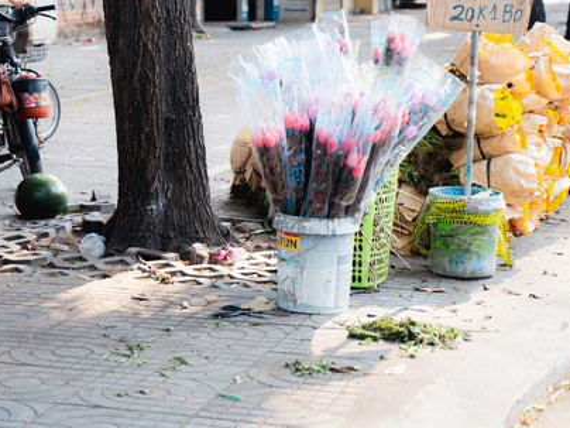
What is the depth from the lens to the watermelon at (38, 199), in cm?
739.8
